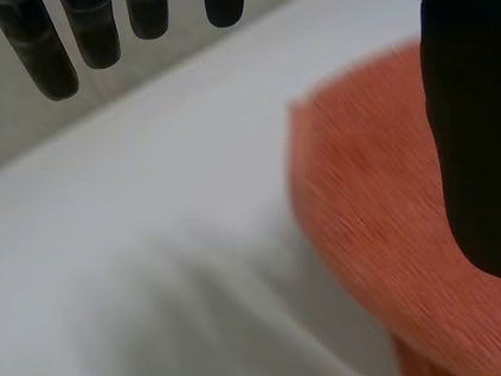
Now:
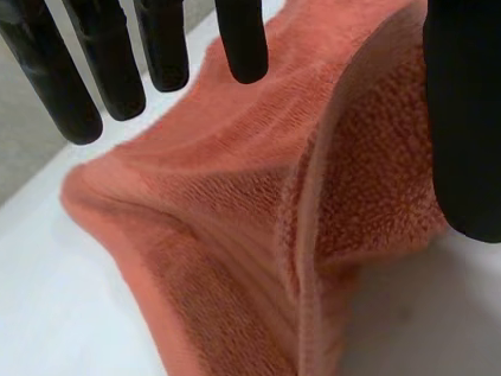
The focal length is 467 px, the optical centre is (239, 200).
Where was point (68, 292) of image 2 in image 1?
out of view
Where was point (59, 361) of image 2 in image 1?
out of view
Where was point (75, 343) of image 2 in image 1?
out of view
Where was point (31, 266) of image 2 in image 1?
out of view
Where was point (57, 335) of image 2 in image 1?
out of view
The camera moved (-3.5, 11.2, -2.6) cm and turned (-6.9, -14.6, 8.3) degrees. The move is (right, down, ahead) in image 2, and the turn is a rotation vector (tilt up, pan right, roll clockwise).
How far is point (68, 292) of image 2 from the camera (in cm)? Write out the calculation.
Match in image 1: out of view, so can't triangulate
Estimated depth: about 32.3 cm
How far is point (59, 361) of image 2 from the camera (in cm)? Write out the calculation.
Match in image 1: out of view, so can't triangulate
Estimated depth: about 26.6 cm
